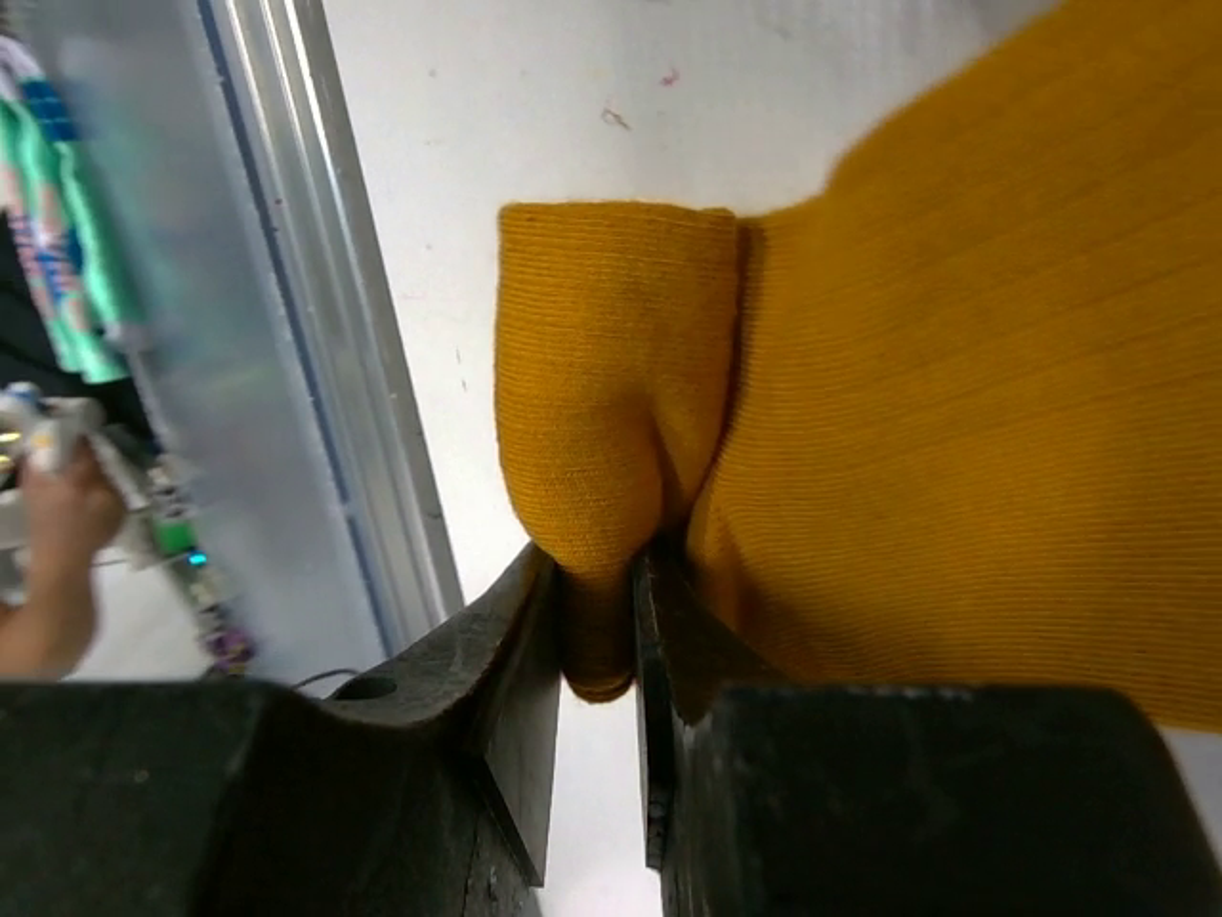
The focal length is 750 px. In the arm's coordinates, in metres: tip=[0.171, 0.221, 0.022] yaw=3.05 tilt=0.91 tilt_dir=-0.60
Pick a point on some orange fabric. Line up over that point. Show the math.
Orange fabric: at (919, 396)
Where the gripper would land: (659, 518)
Offset right in the image: about 0.055 m
Offset up in the image: about 0.048 m
Image right, in the arm's axes = (cos(yaw), sin(yaw)) = (cos(3.05), sin(3.05)) = (-0.996, 0.091)
Image up, in the arm's axes = (-sin(yaw), cos(yaw)) = (-0.091, -0.996)
Move = offset right * image right + offset up * image up = 0.055 * (-0.996, 0.091) + 0.048 * (-0.091, -0.996) = (-0.059, -0.043) m
Goal = tip + move = (0.171, 0.221) + (-0.059, -0.043) = (0.112, 0.178) m
Length of the move = sqrt((-0.059)^2 + (-0.043)^2) = 0.073 m
Lined up before the move (within 0.02 m)? 0.073 >= 0.02, so no
